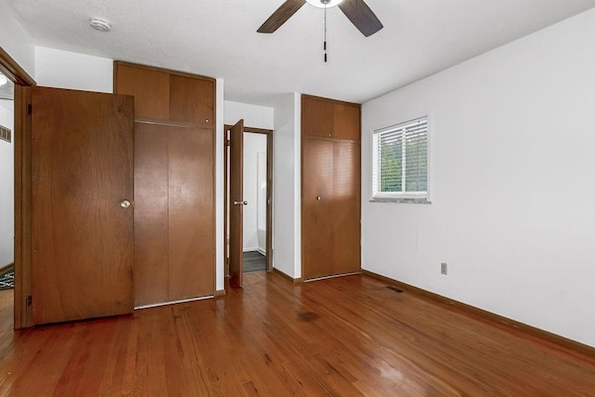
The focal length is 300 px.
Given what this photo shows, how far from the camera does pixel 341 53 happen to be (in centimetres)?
284

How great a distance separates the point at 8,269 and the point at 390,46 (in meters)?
5.75

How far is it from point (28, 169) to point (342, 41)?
297cm

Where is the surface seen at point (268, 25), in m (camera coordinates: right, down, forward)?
(-0.19, -1.14, 1.96)

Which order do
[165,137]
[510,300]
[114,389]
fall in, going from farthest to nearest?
[165,137], [510,300], [114,389]

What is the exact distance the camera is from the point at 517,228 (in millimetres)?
2612

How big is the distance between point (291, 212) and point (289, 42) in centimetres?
215

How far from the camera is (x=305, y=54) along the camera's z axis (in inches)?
112

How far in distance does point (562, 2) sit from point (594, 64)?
51 centimetres

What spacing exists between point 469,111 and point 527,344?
2.13 meters

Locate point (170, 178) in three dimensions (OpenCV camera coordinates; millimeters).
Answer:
(-1370, -219, 3223)

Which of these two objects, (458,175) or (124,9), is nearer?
(124,9)

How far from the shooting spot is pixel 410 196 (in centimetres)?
371

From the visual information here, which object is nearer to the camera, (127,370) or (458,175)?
(127,370)

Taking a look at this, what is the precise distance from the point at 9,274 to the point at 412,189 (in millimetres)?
5517

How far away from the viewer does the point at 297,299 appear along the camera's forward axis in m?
3.34

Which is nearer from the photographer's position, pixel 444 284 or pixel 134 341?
pixel 134 341

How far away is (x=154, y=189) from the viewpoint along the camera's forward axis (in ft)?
10.4

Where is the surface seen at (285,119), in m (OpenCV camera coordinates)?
(-0.18, -1.13, 4.26)

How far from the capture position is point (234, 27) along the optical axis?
2399 millimetres

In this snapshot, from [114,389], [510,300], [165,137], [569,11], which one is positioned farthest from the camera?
[165,137]

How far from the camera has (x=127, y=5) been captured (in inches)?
84.5

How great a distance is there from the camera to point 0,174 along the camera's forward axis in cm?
411
